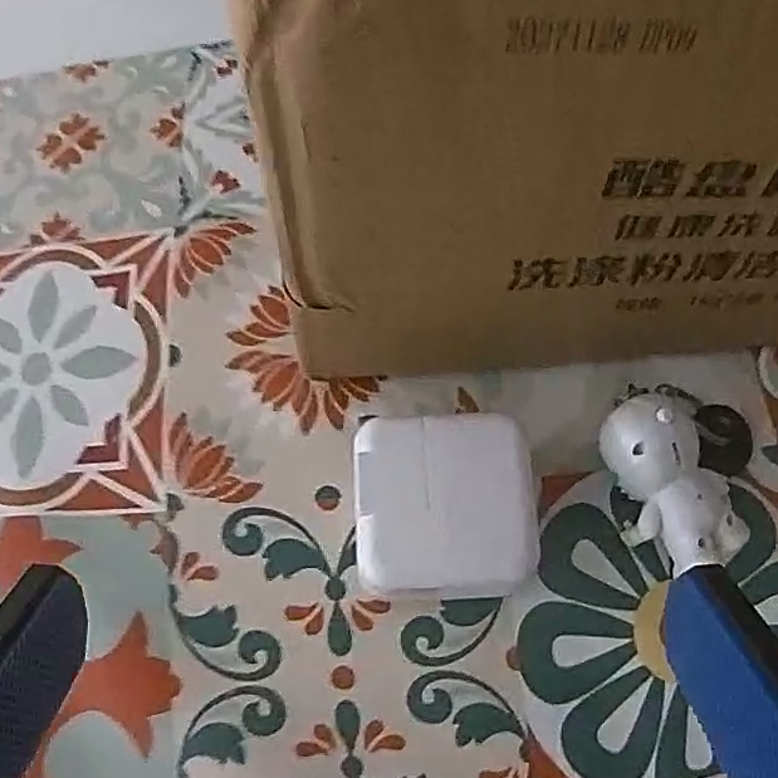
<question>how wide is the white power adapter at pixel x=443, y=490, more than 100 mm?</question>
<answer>no</answer>
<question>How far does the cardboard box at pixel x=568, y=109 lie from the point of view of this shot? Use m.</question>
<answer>0.128 m</answer>
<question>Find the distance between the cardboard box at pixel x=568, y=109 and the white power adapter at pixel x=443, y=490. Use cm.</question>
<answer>9.5 cm</answer>
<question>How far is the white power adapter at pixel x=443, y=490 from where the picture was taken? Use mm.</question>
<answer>183 mm</answer>
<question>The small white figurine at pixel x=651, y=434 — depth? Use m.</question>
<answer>0.188 m</answer>
